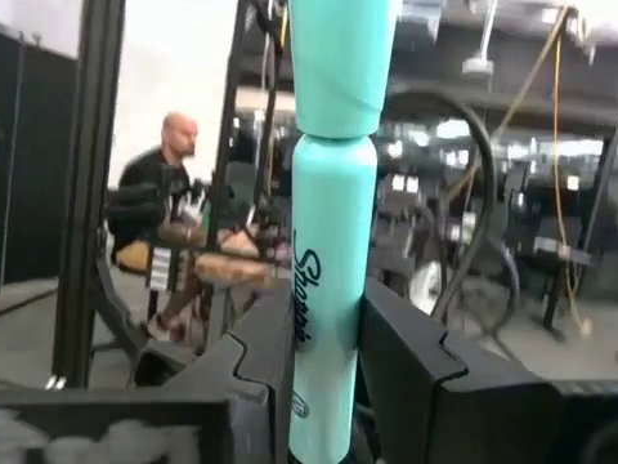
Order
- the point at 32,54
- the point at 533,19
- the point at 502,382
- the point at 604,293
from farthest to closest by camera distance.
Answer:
the point at 604,293 → the point at 533,19 → the point at 32,54 → the point at 502,382

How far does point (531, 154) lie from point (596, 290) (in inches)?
64.96

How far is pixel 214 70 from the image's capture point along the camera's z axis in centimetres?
362.1

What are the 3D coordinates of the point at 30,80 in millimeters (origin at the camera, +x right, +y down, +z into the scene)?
(-1918, -1041, 2771)

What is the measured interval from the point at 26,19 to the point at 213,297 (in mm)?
2559

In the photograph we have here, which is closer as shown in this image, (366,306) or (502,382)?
(502,382)

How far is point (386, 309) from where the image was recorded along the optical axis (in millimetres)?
85

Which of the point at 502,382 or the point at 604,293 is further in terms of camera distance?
the point at 604,293

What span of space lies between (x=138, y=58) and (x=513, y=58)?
3.521 m

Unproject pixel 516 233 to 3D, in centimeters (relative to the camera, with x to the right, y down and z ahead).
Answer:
(212.4, 1.8, 436.0)

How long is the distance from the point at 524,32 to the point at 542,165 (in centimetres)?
129.7

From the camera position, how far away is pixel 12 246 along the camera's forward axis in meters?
2.899

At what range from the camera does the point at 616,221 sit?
4.360 metres

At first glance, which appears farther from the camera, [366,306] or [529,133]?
[529,133]

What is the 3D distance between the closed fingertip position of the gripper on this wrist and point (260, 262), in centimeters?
152.3

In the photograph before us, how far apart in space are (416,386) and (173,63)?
12.880 feet

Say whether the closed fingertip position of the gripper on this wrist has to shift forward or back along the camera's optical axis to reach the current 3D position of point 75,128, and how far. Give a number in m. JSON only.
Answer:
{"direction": "forward", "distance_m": 0.345}

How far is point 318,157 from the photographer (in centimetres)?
7.5

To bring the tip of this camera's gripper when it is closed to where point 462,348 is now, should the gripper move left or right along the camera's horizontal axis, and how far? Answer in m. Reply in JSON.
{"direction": "right", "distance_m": 0.019}

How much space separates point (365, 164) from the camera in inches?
3.03

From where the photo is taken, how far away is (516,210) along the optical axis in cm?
431.7

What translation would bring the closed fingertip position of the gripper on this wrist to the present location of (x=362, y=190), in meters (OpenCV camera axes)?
(0.004, -0.026, -0.031)

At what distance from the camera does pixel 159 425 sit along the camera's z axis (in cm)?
3.5

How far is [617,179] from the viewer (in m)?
4.277

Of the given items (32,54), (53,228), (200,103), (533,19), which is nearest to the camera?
(32,54)

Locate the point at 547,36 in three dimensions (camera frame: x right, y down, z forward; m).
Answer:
(2.268, -1.856, 4.026)

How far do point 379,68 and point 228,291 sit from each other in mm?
1556
